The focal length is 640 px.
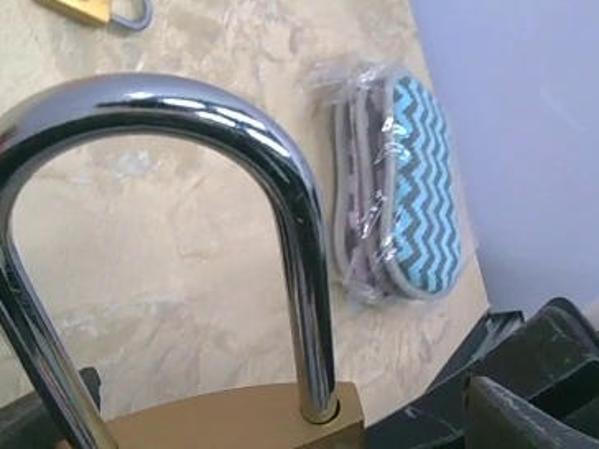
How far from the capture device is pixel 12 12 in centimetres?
26.5

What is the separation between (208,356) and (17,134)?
25.5 centimetres

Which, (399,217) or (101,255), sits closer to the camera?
(101,255)

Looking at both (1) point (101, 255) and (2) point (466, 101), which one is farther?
(2) point (466, 101)

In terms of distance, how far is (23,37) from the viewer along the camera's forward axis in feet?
0.875

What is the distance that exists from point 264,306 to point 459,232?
7.01 inches

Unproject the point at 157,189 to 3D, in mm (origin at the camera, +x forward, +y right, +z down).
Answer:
(308, -67, -16)

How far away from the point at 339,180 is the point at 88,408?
0.339 m

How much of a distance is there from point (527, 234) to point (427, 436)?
1.706ft

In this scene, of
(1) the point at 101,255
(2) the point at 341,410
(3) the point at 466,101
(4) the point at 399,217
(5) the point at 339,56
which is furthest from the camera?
(3) the point at 466,101

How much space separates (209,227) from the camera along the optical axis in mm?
332

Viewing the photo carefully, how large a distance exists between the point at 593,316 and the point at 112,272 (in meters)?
0.193

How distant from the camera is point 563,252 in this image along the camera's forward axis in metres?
0.626

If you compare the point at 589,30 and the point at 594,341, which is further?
the point at 589,30

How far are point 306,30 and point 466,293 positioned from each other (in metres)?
0.283

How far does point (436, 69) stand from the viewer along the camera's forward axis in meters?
0.636

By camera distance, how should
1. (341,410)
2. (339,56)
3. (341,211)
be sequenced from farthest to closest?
(339,56) → (341,211) → (341,410)

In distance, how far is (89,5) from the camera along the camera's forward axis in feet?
0.930

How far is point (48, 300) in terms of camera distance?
25.1 centimetres

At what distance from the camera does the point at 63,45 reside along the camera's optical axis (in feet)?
0.924

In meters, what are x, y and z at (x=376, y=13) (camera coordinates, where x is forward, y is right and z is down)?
(0.529, 0.062, -0.168)

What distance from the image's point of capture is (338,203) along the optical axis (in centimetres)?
42.4

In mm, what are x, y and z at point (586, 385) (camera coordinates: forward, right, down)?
(155, 72, 40)
